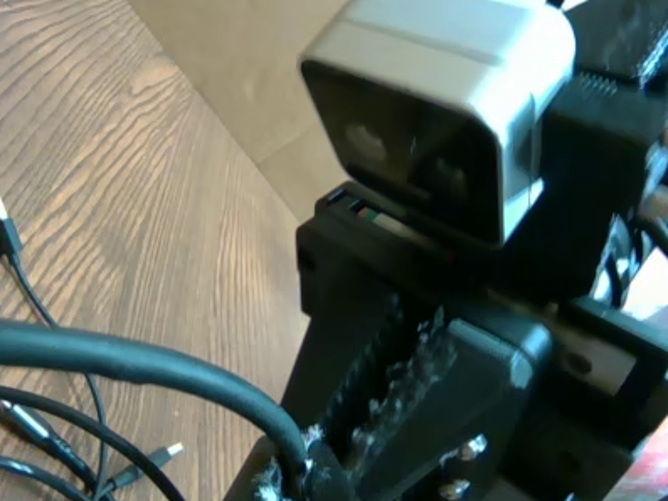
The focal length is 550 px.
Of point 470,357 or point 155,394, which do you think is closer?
point 470,357

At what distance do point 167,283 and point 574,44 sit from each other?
0.377 metres

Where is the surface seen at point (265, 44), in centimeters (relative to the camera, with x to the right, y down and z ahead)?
(-10.2, -30.1, 80.6)

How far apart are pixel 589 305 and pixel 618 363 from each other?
0.014 m

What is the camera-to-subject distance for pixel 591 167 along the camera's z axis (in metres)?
0.095

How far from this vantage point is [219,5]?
771 mm

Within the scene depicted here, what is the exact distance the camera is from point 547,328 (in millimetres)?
133

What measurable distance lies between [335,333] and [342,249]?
2.4 cm

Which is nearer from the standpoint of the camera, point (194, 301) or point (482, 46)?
point (482, 46)

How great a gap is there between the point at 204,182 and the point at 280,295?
15.9 cm

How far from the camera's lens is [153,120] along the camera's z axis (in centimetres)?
59.3

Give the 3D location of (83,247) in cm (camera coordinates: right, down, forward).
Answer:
(-16.4, -0.2, 34.8)

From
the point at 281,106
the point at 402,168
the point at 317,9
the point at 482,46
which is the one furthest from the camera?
the point at 281,106

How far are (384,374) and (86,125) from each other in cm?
39.9

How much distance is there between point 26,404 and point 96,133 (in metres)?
0.288

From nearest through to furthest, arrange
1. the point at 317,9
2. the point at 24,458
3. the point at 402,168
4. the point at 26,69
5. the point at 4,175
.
the point at 402,168
the point at 24,458
the point at 4,175
the point at 26,69
the point at 317,9

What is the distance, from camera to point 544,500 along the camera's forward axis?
0.142 metres

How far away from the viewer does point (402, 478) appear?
4.35 inches

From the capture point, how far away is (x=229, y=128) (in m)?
0.860

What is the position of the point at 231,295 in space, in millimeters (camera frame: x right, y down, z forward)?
(-100, 43, 522)

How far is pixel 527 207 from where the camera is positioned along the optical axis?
0.108 m

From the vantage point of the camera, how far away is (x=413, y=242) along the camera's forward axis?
0.475 feet

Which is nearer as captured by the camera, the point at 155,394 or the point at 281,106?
the point at 155,394
